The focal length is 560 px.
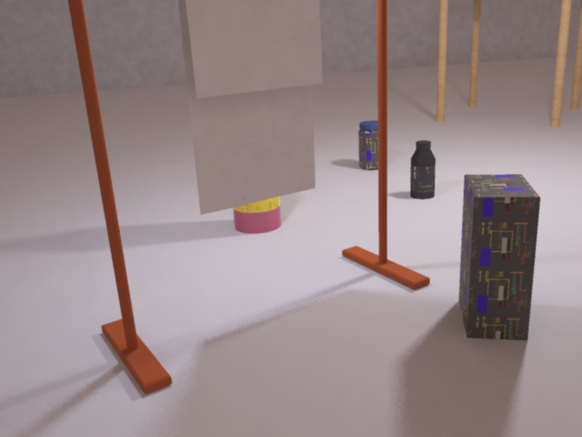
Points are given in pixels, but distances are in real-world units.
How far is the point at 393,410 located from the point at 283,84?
1.233ft

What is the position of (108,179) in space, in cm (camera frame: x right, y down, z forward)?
(-18.8, -4.0, 58.1)

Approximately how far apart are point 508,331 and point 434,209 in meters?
0.48

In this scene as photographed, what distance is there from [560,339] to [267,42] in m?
0.47

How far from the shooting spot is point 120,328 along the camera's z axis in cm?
69.3

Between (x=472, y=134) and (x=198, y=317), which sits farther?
(x=472, y=134)

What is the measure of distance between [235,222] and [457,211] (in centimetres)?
42.2

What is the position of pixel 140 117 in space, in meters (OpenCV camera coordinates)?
(-0.680, -0.456, 2.555)

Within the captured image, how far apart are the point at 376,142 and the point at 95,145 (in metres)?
0.92

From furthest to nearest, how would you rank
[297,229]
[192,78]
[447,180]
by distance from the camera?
[447,180], [297,229], [192,78]

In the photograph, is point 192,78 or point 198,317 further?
point 198,317

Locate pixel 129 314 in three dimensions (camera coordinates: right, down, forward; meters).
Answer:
(-0.181, 0.107, 0.630)

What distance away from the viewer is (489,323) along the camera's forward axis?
64.0 cm

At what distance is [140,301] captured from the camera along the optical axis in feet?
2.58

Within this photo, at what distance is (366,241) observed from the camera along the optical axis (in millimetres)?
957

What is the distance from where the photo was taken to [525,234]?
1.968ft

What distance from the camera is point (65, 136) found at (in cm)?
217.1

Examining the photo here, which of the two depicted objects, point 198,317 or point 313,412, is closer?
point 313,412

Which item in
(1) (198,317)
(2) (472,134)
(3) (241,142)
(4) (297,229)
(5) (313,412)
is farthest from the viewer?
(2) (472,134)

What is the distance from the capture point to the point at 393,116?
2199 mm

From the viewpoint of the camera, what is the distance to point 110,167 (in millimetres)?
1614

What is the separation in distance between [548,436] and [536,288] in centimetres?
30.1

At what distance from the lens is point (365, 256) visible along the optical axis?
86.7cm
